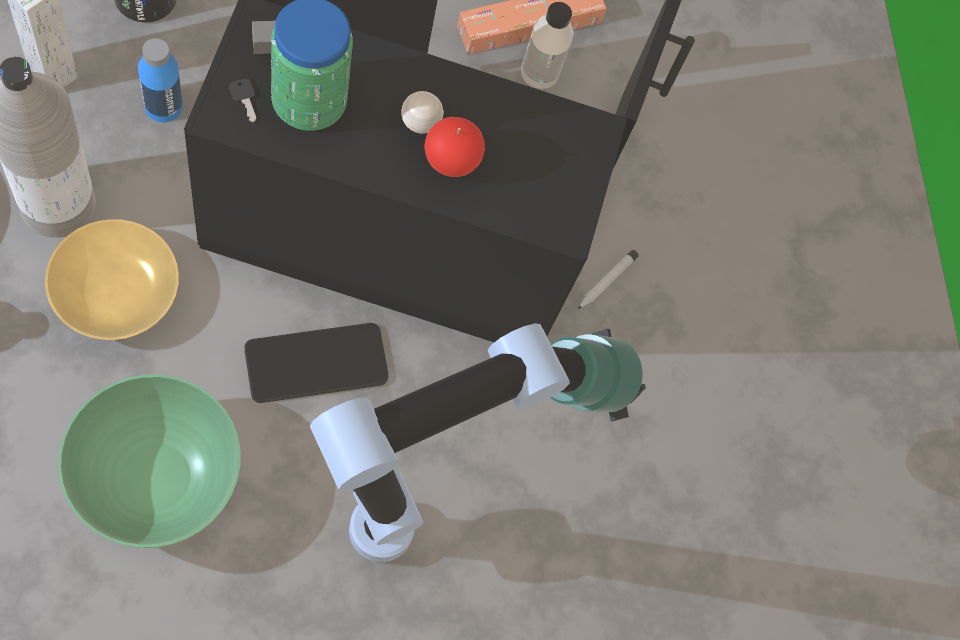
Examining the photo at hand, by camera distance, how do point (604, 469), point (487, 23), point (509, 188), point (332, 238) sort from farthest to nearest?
point (487, 23) → point (604, 469) → point (332, 238) → point (509, 188)

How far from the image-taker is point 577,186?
149.1cm

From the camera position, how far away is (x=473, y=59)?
186.6cm

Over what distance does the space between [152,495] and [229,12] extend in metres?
0.636

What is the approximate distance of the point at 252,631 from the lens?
5.163ft

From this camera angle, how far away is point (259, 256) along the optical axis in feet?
5.559

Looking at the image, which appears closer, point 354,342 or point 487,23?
point 354,342

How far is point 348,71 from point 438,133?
0.352 ft

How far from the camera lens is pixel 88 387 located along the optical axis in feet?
5.397

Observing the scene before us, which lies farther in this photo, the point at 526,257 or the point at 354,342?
the point at 354,342

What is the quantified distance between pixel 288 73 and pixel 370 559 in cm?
55.9

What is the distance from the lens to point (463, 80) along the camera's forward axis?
1.518 metres

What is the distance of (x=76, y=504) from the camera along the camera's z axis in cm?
153.8

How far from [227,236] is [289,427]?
9.14 inches

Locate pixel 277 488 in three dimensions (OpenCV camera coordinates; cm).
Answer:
(-22.9, 19.1, 163.3)

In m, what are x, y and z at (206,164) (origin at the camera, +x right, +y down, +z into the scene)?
(-0.286, -0.163, 1.508)

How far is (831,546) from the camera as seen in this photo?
1697mm
